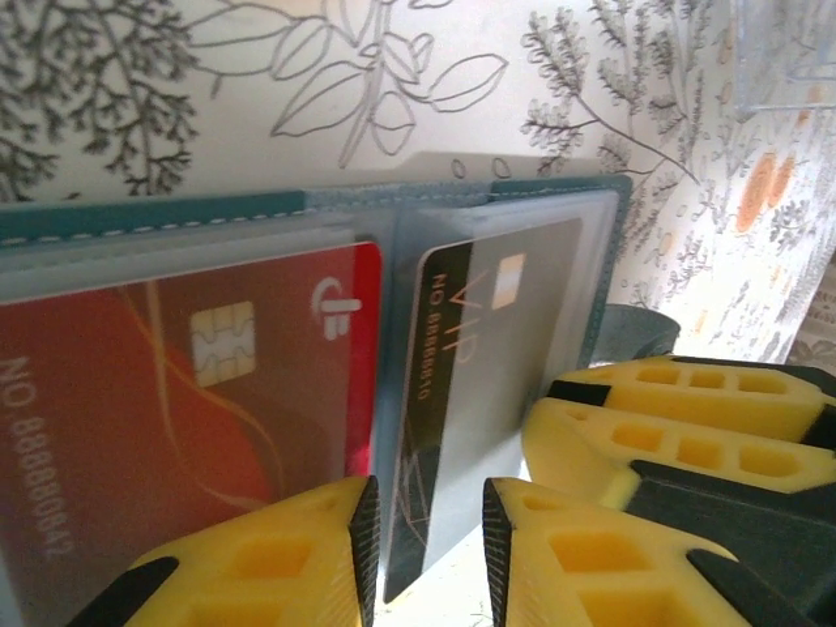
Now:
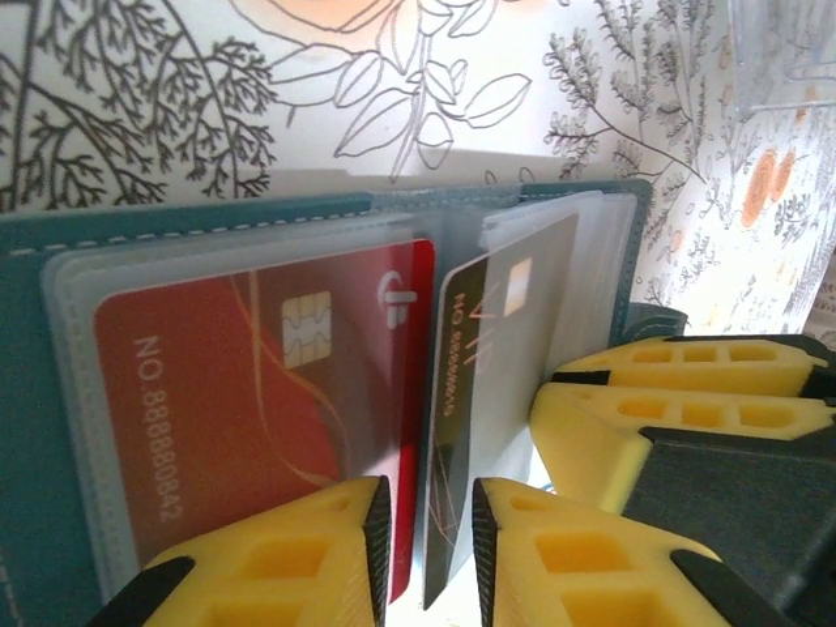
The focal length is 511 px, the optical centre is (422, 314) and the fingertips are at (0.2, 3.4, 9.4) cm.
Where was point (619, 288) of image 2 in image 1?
[598, 289]
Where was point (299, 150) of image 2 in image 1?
[228, 126]
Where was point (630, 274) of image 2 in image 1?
[608, 275]
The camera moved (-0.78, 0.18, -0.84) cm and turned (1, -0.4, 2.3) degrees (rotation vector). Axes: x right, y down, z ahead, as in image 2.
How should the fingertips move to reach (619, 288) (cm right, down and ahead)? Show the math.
Match in image 1: (598, 289)
Lens distortion: small
With the camera's turn undone = (598, 289) rotated by (-1, 0.4, -2.3) degrees = (601, 291)
Parallax in x = 601 − 619 = -18 px
Pixels from centre = 601 − 422 = 179 px
Depth = (focal length × move right − pixels from centre × move ahead) / parallax = (511 × (-0.78) − 179 × (-0.84)) / (-18) = (-398.58 − (-150.36)) / (-18) = -248.22 / (-18) = 13.8 cm
Right of the camera = (x − centre x) × depth / focal length = (619 − 422) × 13.8 / 511 = 5.3 cm
Down from the camera = (y − centre y) × depth / focal length = (288 − 314) × 13.8 / 511 = -0.7 cm
Offset = (right, down, depth) − fingertips = (5.3, -0.7, 13.8) − (0.2, 3.4, 9.4) = (5.1, -4.1, 4.4) cm
If I closed now, would that point be between the fingertips? no
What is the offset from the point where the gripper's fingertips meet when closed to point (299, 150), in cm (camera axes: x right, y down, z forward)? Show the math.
Match in image 1: (228, 126)
Lens distortion: small
With the camera's turn undone = (228, 126) rotated by (-1, 0.4, -2.3) degrees = (226, 144)
Parallax in x = 226 − 299 = -73 px
Pixels from centre = 226 − 422 = -196 px
Depth = (focal length × move right − pixels from centre × move ahead) / parallax = (511 × (-0.78) − (-196) × (-0.84)) / (-73) = (-398.58 − 164.64) / (-73) = -563.22 / (-73) = 7.7 cm
Right of the camera = (x − centre x) × depth / focal length = (299 − 422) × 7.7 / 511 = -1.9 cm
Down from the camera = (y − centre y) × depth / focal length = (150 − 314) × 7.7 / 511 = -2.5 cm
Offset = (right, down, depth) − fingertips = (-1.9, -2.5, 7.7) − (0.2, 3.4, 9.4) = (-2.1, -5.9, -1.7) cm
If I closed now, would that point be between the fingertips? no
